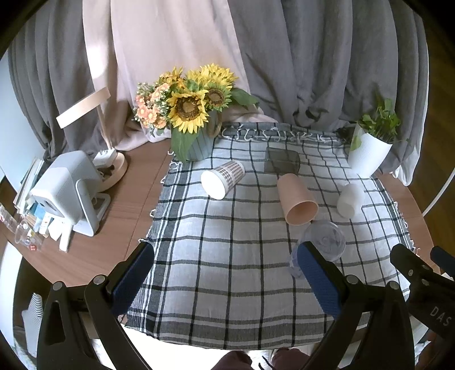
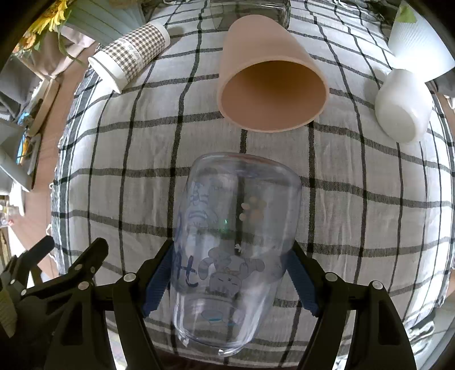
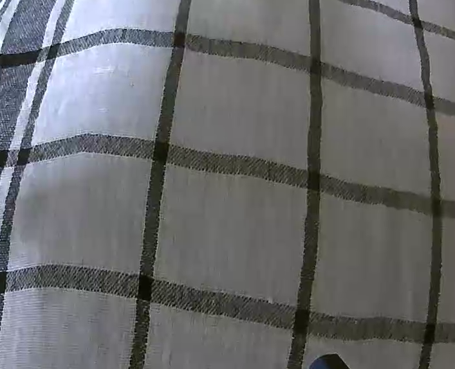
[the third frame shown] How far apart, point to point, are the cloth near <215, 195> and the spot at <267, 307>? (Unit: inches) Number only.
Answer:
1.8
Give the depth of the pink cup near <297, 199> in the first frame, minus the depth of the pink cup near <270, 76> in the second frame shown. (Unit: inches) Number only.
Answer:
7.3
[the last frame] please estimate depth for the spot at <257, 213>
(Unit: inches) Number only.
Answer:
6.0
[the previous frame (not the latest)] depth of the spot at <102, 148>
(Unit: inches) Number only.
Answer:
6.4
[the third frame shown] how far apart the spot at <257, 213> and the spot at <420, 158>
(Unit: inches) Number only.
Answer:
3.2
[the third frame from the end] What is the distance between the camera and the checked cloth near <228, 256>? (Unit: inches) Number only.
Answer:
12.8
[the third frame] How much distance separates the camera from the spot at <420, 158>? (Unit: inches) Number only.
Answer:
6.5
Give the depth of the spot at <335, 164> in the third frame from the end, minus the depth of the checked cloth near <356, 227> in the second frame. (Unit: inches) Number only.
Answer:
14.5
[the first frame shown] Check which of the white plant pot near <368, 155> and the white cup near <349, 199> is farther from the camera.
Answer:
white plant pot
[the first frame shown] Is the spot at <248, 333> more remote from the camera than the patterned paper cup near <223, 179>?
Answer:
no
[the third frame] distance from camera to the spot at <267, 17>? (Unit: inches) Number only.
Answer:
7.0
